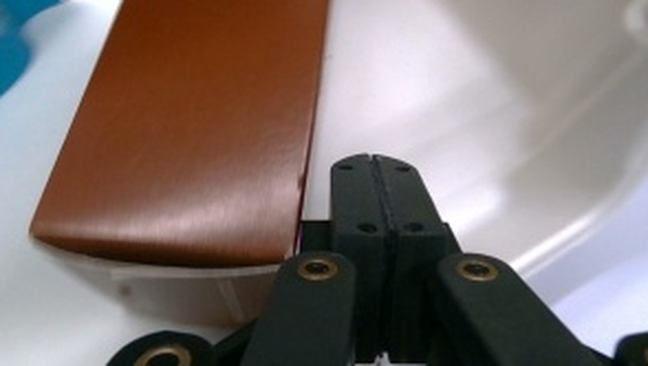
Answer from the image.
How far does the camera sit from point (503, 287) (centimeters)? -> 6.8cm
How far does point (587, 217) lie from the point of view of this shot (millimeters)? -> 126mm
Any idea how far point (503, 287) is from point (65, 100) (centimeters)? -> 15.6cm
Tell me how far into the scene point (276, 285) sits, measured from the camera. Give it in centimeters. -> 7.1cm
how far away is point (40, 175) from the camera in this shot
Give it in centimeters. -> 15.2cm
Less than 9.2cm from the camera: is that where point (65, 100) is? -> No
